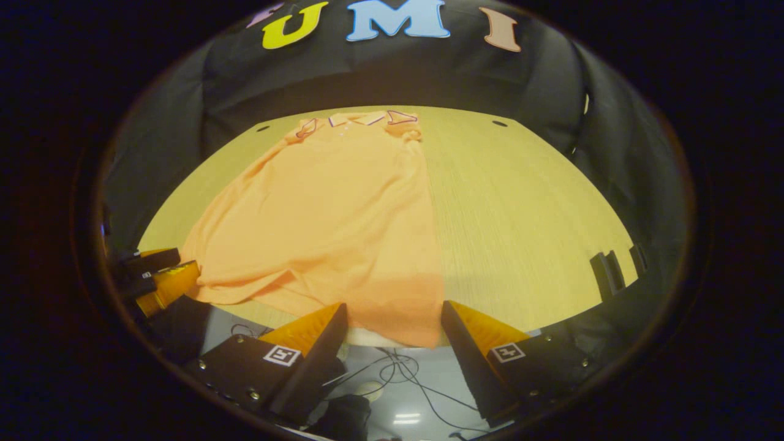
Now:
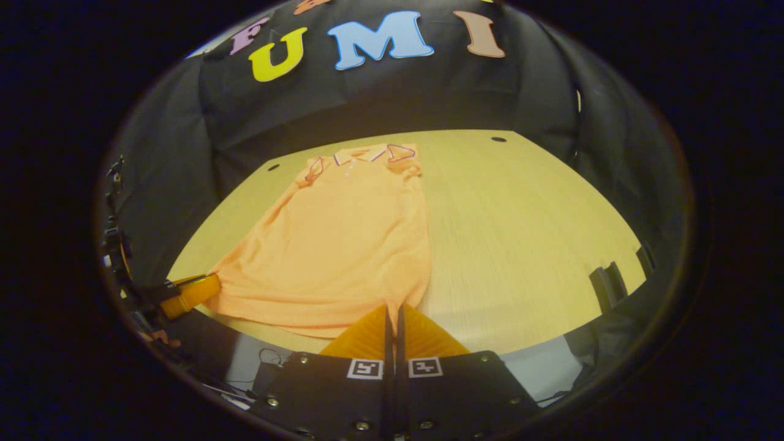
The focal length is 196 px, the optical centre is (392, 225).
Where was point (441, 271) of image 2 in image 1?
[442, 233]
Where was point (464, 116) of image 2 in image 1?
[468, 98]
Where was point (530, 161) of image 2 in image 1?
[530, 147]
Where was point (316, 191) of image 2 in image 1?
[306, 147]
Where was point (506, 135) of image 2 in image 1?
[507, 121]
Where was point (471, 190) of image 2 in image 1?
[472, 160]
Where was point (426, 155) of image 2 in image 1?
[426, 126]
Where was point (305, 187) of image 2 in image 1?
[295, 143]
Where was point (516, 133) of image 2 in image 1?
[517, 122]
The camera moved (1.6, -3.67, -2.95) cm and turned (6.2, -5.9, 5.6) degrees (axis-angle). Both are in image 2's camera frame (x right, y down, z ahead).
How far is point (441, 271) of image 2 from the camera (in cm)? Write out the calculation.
In image 1: (442, 233)
Lens distortion: too large to triangulate
Depth ~ 21.5 cm
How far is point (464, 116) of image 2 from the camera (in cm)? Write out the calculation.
In image 1: (468, 98)
Lens distortion: too large to triangulate
Depth ~ 59.9 cm
